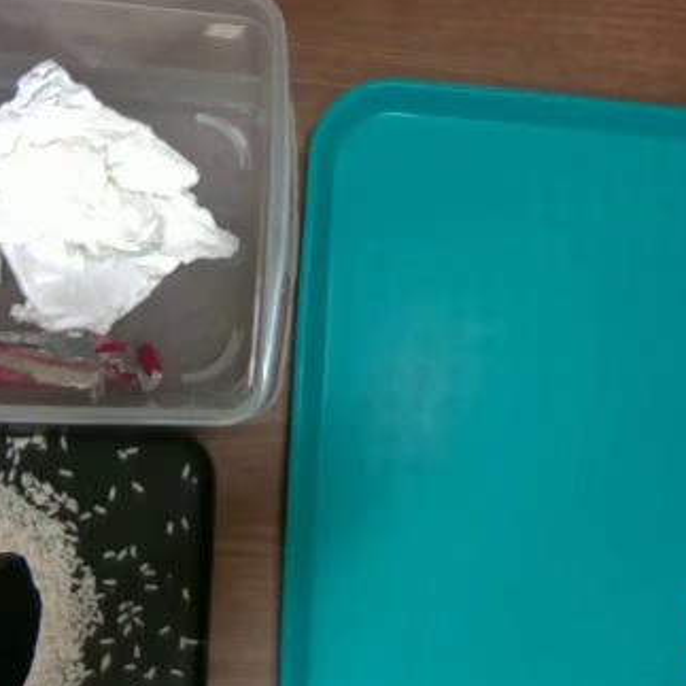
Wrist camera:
The along-axis distance from the fingertips to the large teal tray at <549, 230> works out to 32.5 cm.
To reach the large teal tray at <549, 230>, the hand has to go right.
